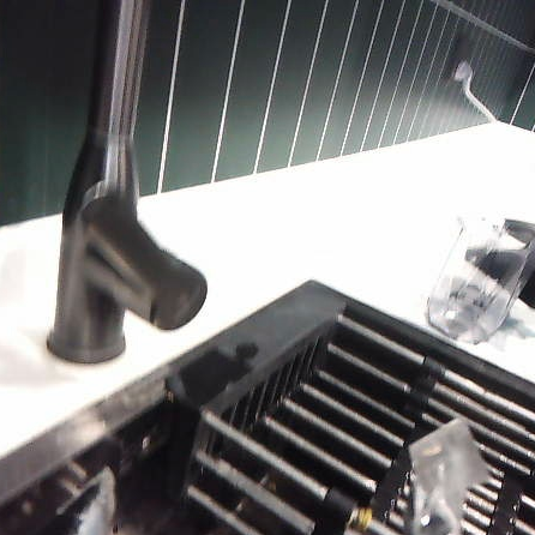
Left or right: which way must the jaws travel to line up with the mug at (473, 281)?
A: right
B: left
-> A
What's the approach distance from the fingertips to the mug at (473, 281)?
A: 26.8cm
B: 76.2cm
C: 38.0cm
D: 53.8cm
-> C
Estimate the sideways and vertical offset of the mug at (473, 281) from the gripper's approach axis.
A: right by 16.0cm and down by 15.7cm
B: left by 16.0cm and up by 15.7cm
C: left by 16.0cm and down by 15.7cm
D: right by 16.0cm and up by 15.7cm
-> A
